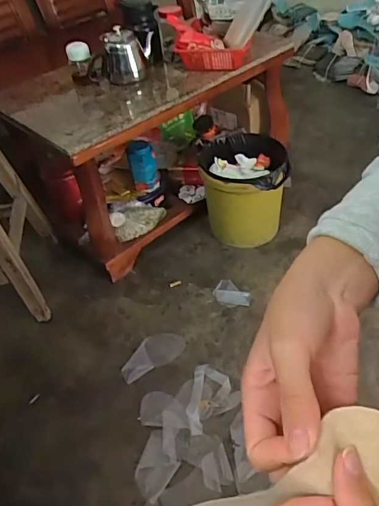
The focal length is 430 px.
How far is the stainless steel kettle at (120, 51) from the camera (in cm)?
133.0
